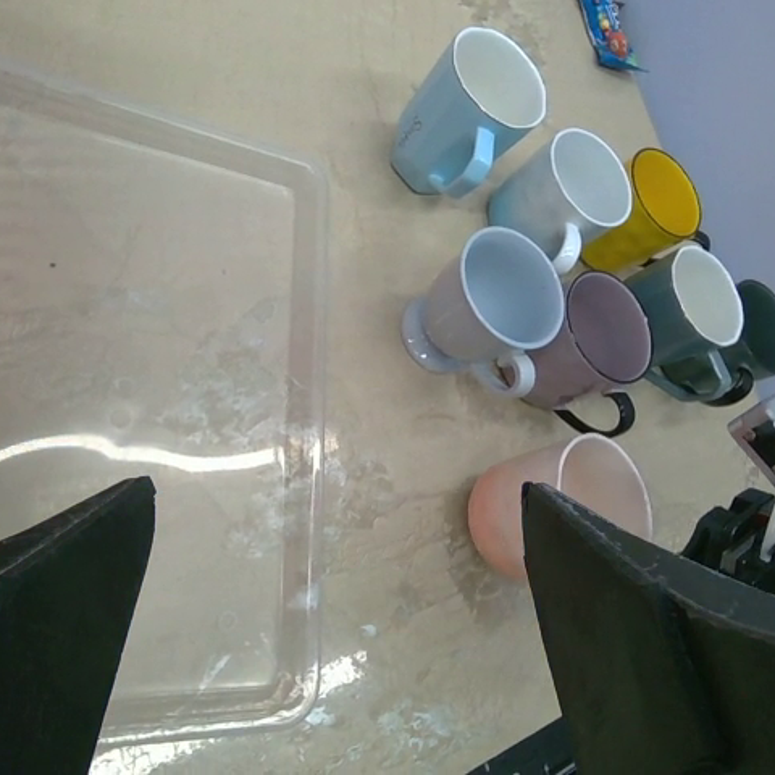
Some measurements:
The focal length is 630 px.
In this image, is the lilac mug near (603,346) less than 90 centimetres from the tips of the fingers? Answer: Yep
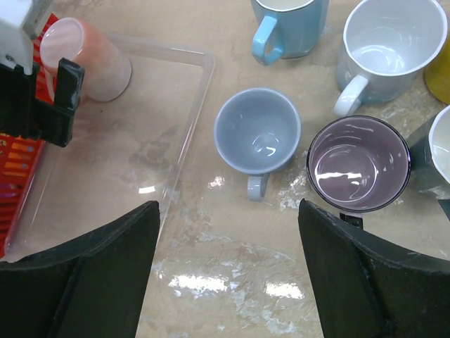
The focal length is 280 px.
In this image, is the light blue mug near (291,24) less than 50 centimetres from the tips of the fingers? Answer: Yep
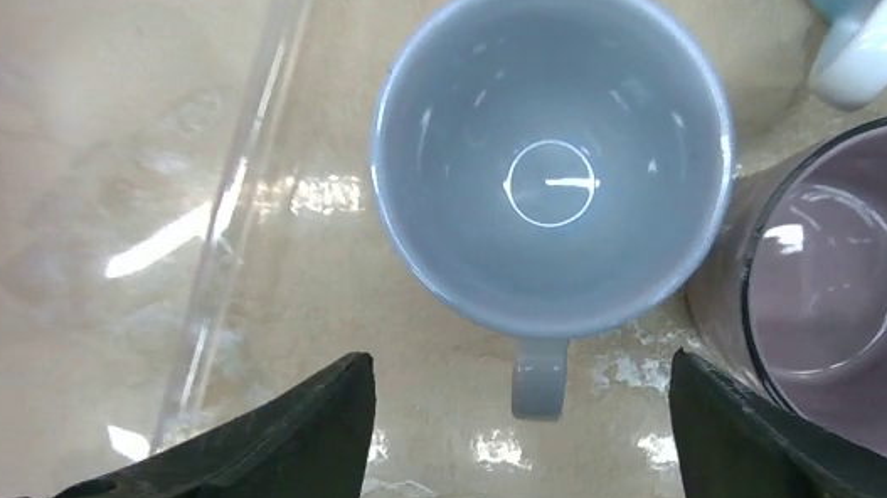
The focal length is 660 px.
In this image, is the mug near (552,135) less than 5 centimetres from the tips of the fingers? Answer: Nope
